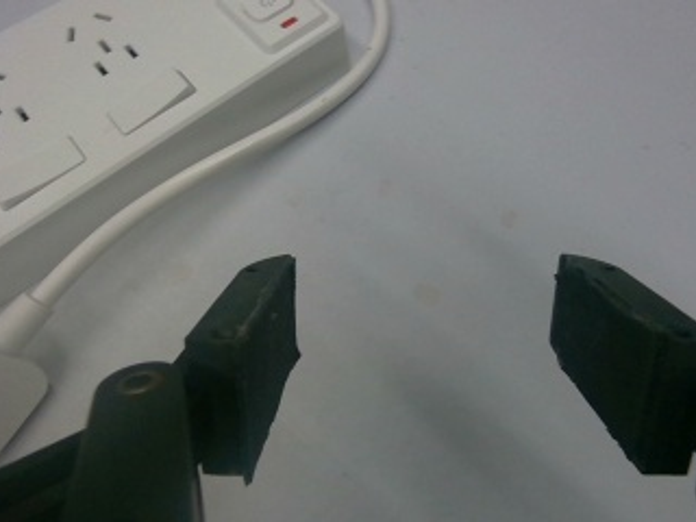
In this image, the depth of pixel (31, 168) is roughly 16 centimetres.
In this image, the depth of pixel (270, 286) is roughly 9 centimetres.
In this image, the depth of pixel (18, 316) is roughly 15 centimetres.
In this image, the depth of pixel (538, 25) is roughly 20 centimetres.
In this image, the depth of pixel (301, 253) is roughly 17 centimetres.
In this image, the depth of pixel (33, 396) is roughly 15 centimetres.
